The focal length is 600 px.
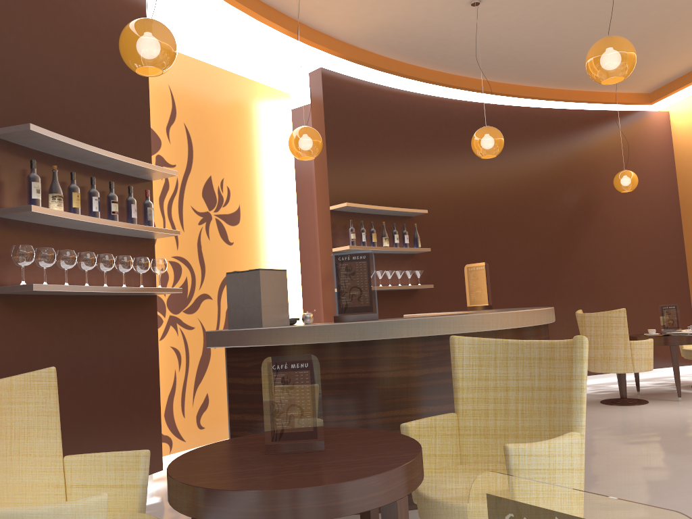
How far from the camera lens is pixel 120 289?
3.82m

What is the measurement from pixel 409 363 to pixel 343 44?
4191 mm

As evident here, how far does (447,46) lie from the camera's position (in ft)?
21.7

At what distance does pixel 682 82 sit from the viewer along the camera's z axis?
797 centimetres

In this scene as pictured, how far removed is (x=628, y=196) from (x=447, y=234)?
3044mm

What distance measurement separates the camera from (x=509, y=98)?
8.06 meters

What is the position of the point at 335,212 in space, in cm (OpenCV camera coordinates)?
(-11, -50, 637)

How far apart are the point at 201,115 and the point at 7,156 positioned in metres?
2.83

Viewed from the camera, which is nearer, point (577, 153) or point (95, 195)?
point (95, 195)

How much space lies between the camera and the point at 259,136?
668cm

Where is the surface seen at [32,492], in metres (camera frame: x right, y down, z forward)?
(-1.14, 0.85, 2.18)

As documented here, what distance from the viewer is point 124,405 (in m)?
4.09

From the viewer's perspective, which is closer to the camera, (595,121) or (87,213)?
(87,213)

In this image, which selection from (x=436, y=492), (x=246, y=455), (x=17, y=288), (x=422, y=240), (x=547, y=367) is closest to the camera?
(x=246, y=455)

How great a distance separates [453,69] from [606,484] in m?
5.13

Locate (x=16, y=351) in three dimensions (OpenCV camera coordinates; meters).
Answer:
(-1.83, 0.51, 3.32)

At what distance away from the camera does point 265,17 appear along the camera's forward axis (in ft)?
17.8

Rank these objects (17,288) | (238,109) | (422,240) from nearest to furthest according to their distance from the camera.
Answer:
1. (17,288)
2. (238,109)
3. (422,240)

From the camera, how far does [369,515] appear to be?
235 cm

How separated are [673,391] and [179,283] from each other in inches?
223

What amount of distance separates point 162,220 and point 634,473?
14.1ft

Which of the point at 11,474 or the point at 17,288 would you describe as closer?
the point at 11,474

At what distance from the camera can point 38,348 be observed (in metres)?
3.48
